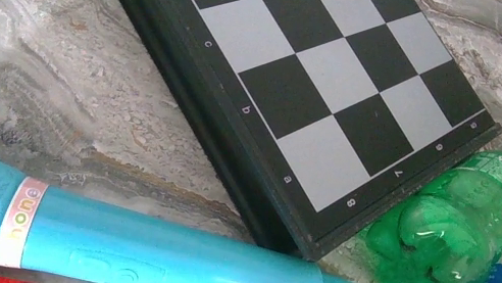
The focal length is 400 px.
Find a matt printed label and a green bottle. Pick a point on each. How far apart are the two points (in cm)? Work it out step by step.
Matt printed label: pixel (17, 220), depth ≈ 14.7 cm
Green bottle: pixel (435, 247), depth ≈ 20.0 cm
Offset across the image ≈ 18.0 cm
Depth offset = 20.0 − 14.7 = 5.3 cm
Total distance = √(offset across the image² + depth offset²) = √(18.0² + 5.3²) = 18.8 cm
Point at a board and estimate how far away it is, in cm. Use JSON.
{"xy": [323, 97], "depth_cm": 21.8}
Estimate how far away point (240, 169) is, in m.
0.205
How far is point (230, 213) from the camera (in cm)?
22.2
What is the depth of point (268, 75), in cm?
20.9
